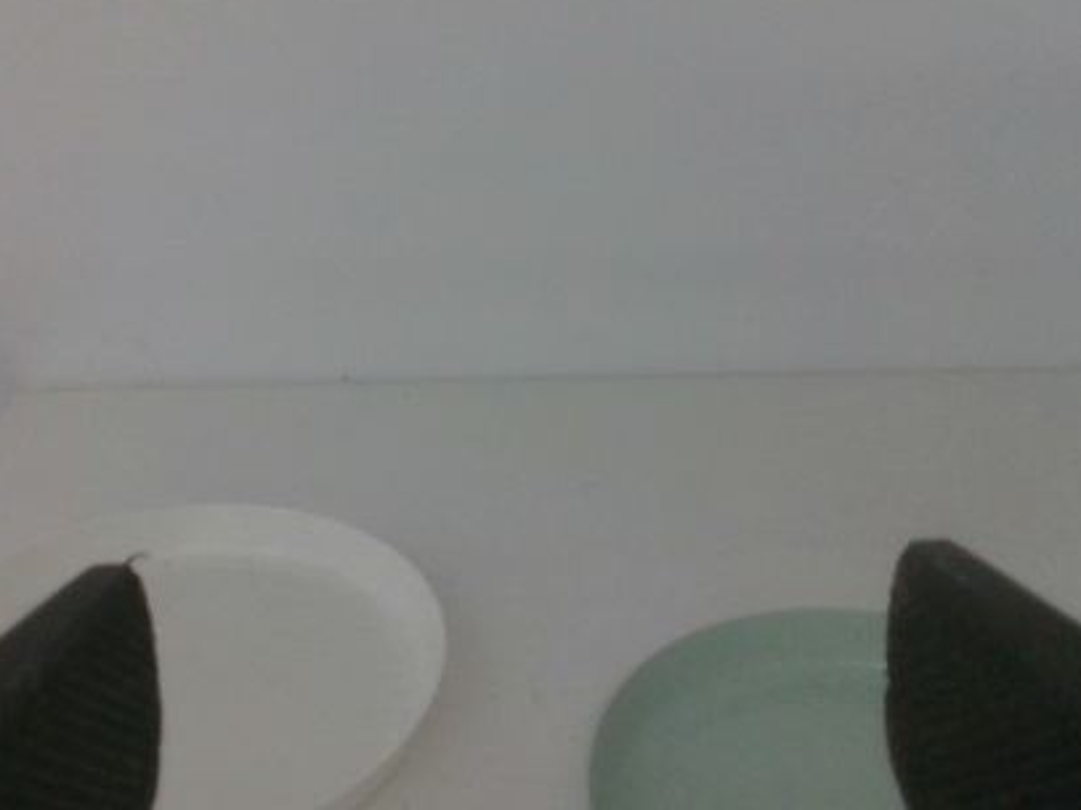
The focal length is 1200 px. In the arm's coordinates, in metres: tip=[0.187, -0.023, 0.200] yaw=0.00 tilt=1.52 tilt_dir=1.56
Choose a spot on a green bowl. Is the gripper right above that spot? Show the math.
Green bowl: pixel (750, 705)
Spot straight below the gripper: below the image
Gap right in the image ~ 0.100 m
Gap up in the image ~ 0.237 m
Image right, in the arm's axes = (cos(yaw), sin(yaw)) = (cos(0.00), sin(0.00)) = (1.000, 0.000)
Image up, in the arm's axes = (-sin(yaw), cos(yaw)) = (0.000, 1.000)
Move = gap right * image right + gap up * image up = 0.100 * (1.000, 0.000) + 0.237 * (0.000, 1.000) = (0.100, 0.237) m
New position = tip + move = (0.187, -0.023) + (0.100, 0.237) = (0.287, 0.214) m
Distance to move = sqrt(0.100**2 + 0.237**2) = 0.257 m
Lined up (within 0.02 m)? 0.257 >= 0.02, so no
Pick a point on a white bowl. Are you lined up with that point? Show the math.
White bowl: pixel (272, 649)
Spot straight below the gripper: below the image
Gap right in the image ~ -0.072 m
Gap up in the image ~ 0.268 m
Image right, in the arm's axes = (cos(yaw), sin(yaw)) = (cos(0.00), sin(0.00)) = (1.000, 0.000)
Image up, in the arm's axes = (-sin(yaw), cos(yaw)) = (0.000, 1.000)
Move = gap right * image right + gap up * image up = -0.072 * (1.000, 0.000) + 0.268 * (0.000, 1.000) = (-0.072, 0.268) m
New position = tip + move = (0.187, -0.023) + (-0.072, 0.268) = (0.115, 0.245) m
Distance to move = sqrt((-0.072)**2 + 0.268**2) = 0.278 m
Lined up (within 0.02 m)? 0.278 >= 0.02, so no
